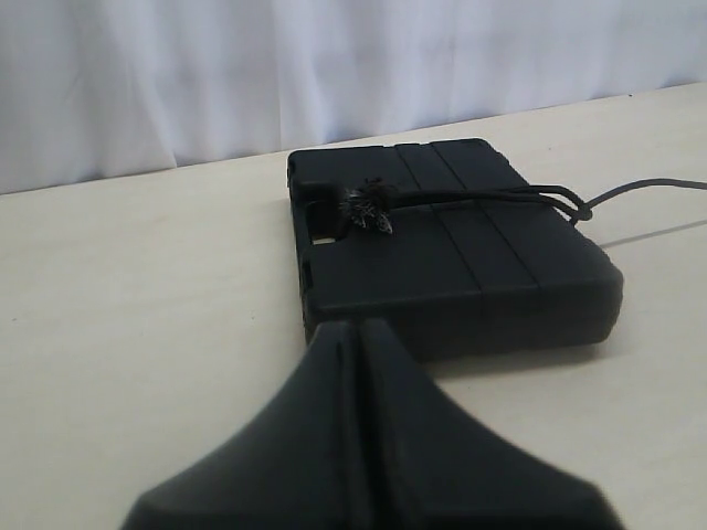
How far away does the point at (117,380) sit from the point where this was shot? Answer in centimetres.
36.9
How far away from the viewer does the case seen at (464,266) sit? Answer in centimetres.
36.6
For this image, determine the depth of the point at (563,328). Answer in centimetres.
36.4
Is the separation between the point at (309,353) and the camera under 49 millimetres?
No.
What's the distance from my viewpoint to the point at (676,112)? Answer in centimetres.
79.0
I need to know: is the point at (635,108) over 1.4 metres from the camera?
No.
